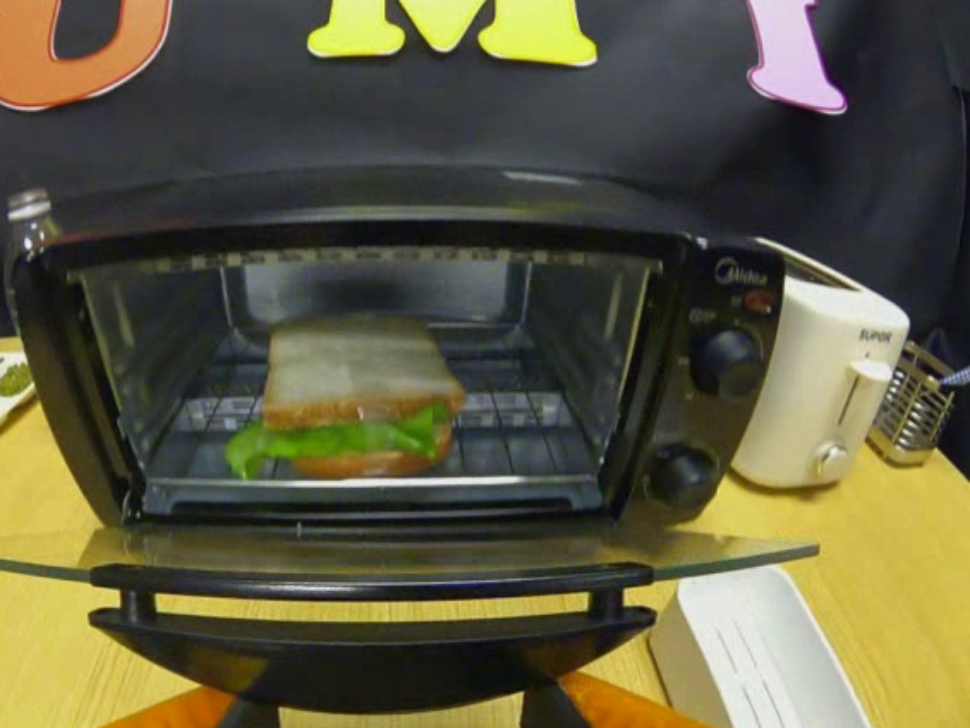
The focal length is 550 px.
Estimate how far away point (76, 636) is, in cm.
23.2
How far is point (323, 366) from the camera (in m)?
0.280
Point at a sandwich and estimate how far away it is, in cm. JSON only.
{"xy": [359, 407], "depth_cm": 25.5}
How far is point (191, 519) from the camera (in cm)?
27.1
